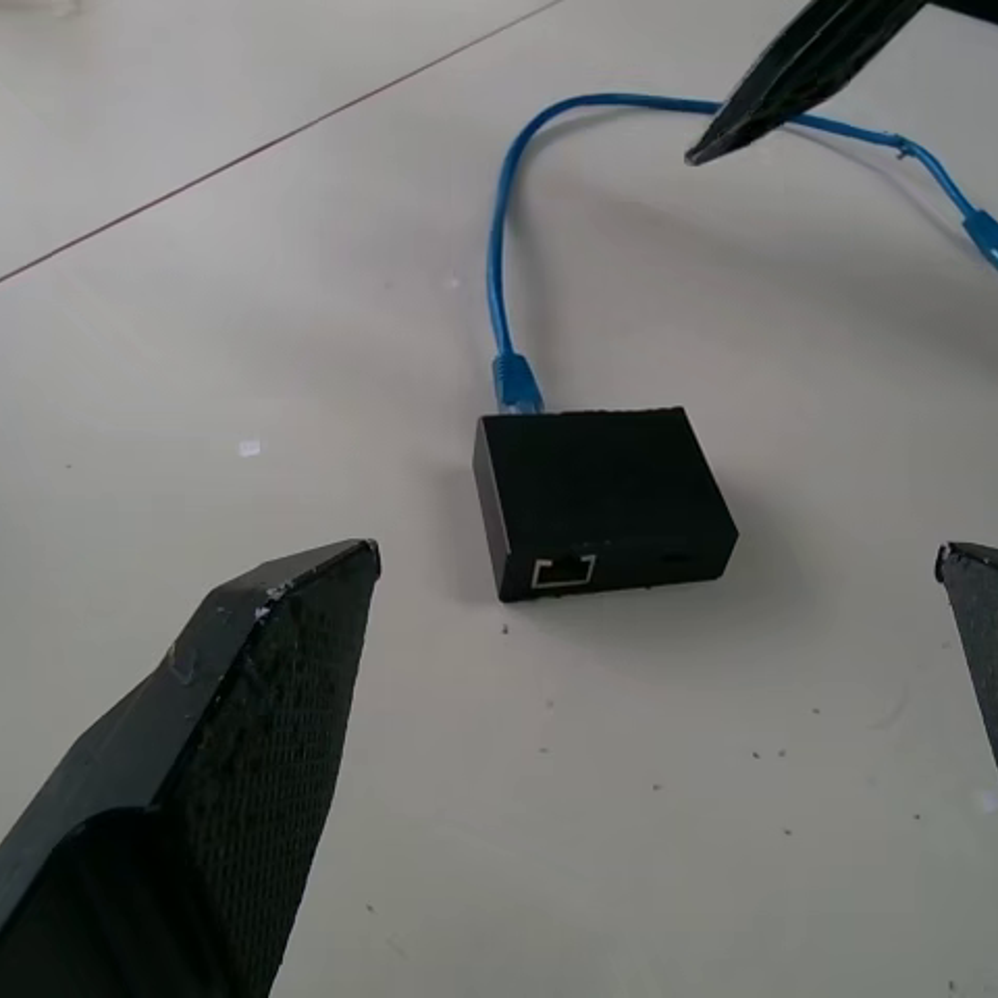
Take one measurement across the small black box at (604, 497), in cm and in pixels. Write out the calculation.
True size ~ 4.5 cm
Edge pixels: (595, 412), (615, 586)
Size in pixels = sqrt((615 - 595)**2 + (586 - 412)**2) = 175 px
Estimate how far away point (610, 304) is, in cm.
26.6
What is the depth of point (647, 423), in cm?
20.8
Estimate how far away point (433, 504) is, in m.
0.21
